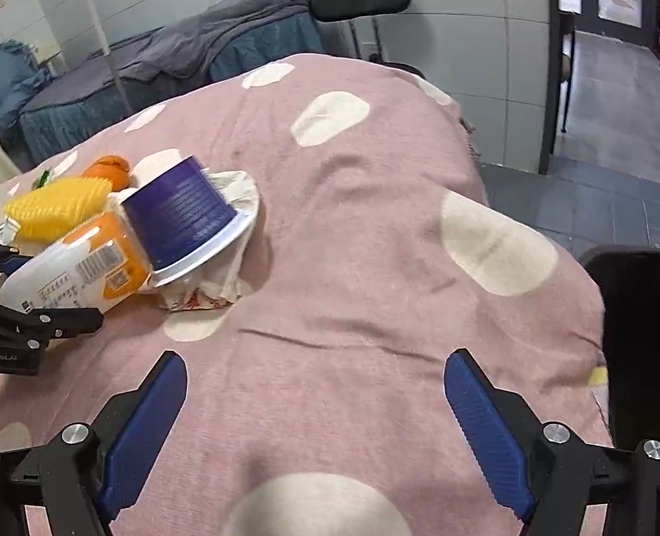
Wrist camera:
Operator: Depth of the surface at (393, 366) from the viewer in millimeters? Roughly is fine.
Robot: 155 millimetres
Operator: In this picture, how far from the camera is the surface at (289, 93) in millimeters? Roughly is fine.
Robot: 366 millimetres
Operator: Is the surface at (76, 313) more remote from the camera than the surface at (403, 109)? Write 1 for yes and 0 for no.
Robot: 0
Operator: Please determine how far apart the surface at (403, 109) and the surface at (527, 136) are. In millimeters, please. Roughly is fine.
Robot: 1143 millimetres
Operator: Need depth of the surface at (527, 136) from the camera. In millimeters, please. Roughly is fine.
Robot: 1191 millimetres
